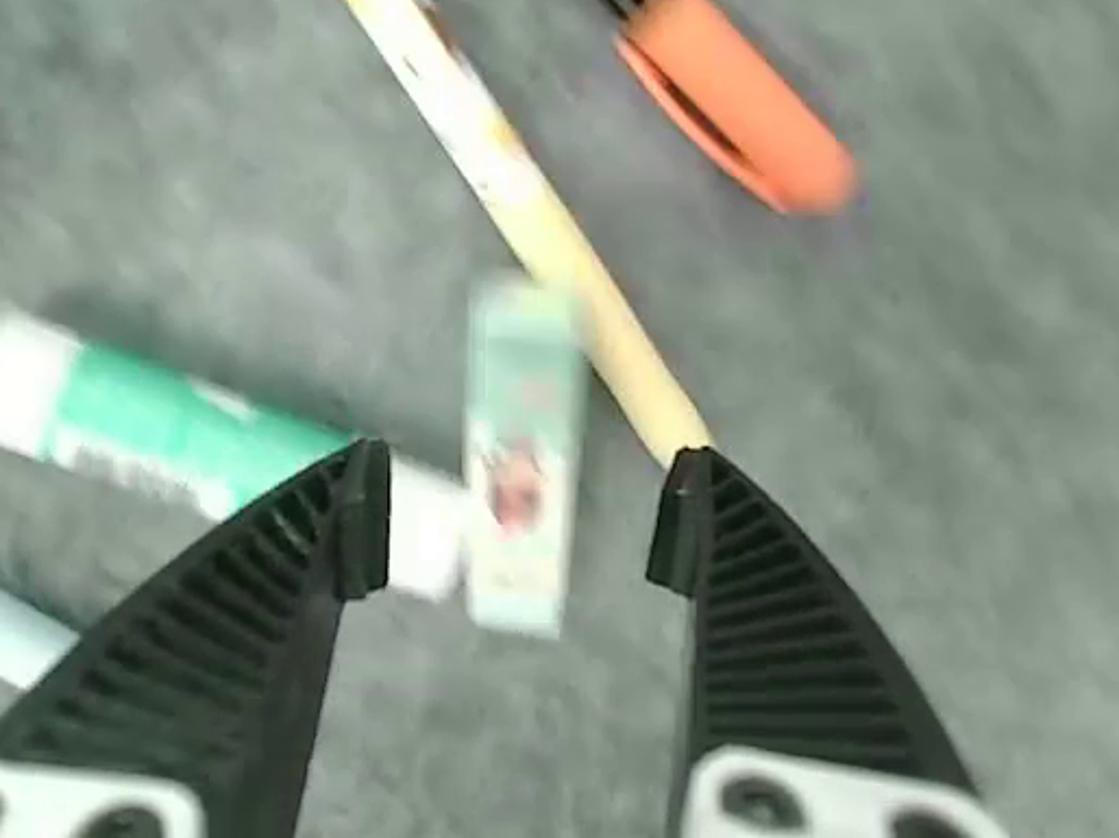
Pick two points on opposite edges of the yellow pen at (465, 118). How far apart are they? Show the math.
Real size ≈ 1.0 cm
Edge pixels: (438, 136), (493, 100)
Size in pixels = √((493 - 438)² + (136 - 100)²) = 66 px
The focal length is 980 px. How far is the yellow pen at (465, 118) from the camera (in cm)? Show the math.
Depth = focal length × real size / size in pixels = 980 × 1.0 / 66 = 14.8 cm
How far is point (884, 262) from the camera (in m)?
0.174
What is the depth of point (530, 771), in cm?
20.1
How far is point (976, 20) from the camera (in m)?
0.163
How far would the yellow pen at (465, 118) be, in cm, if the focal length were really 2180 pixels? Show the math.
Depth = focal length × real size / size in pixels = 2180 × 1.0 / 66 = 33.0 cm
